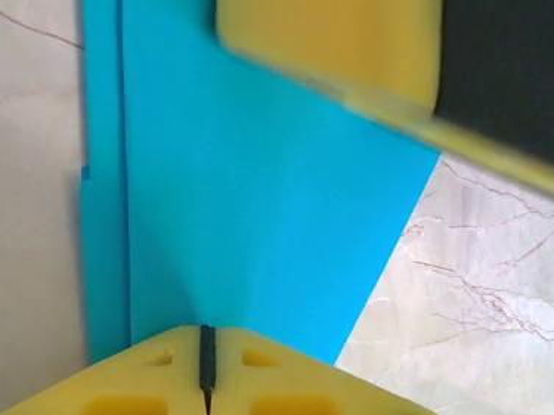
For the tool to point directly at the teal sheet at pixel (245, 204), does it move up or down in the camera picture?
up
remaining fingertip advance to the teal sheet (mm)? Number only.
16
How far sideways must you move the gripper to be aligned with the teal sheet (mm)? Number only. Positive means left.
-7
